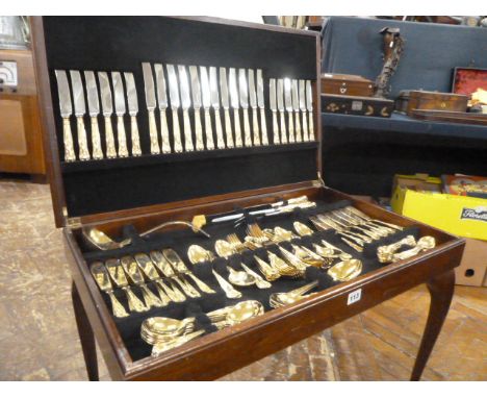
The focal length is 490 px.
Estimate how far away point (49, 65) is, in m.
1.126
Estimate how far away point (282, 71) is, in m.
1.475
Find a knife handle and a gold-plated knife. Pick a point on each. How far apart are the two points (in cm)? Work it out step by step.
Knife handle: at (164, 132), depth ~ 129.5 cm
Gold-plated knife: at (66, 114), depth ~ 116.8 cm
Offset across the image ~ 21.5 cm
Depth offset = 129.5 - 116.8 = 12.7 cm
Straight-line distance = sqrt(offset across the image**2 + depth offset**2) = sqrt(21.5**2 + 12.7**2) = 25.0 cm
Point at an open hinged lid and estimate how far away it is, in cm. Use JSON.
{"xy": [168, 169], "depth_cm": 132.0}
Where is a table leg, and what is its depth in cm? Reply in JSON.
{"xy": [434, 318], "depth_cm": 133.2}
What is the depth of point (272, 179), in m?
1.519
